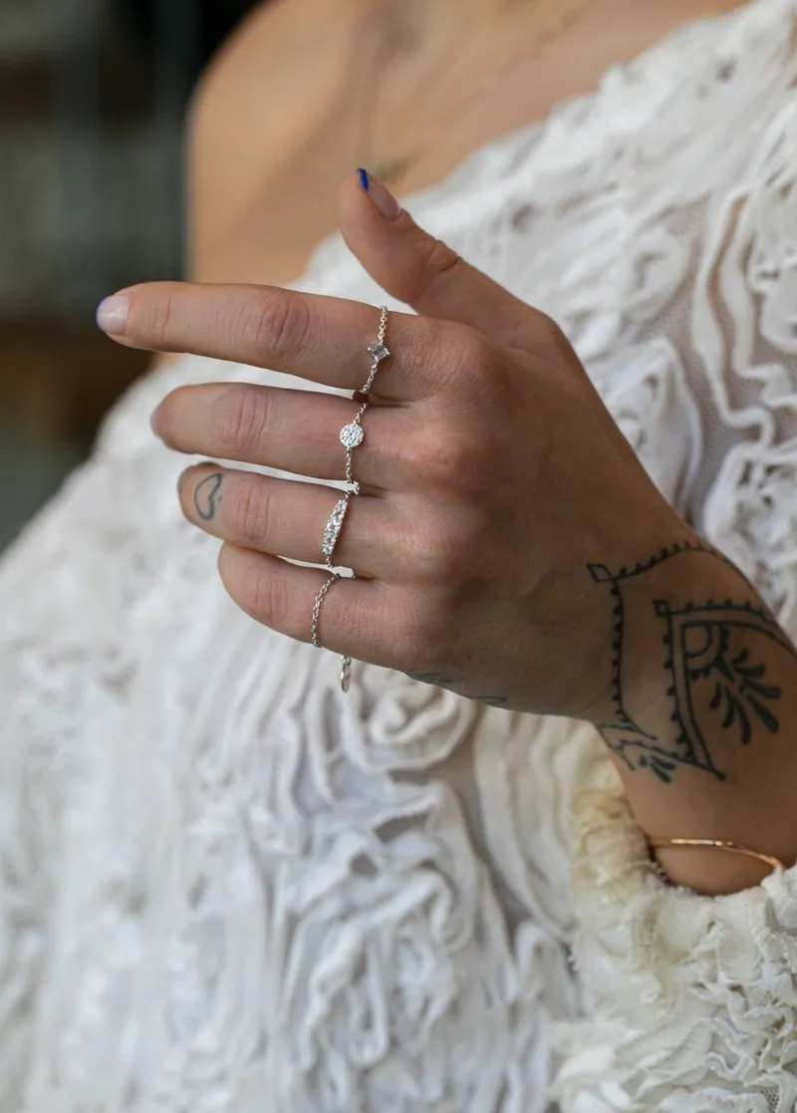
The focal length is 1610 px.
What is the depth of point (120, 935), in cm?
47.4
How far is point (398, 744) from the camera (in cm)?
41.2
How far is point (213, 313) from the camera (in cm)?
33.4
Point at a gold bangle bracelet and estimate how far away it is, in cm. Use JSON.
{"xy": [715, 847], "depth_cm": 38.0}
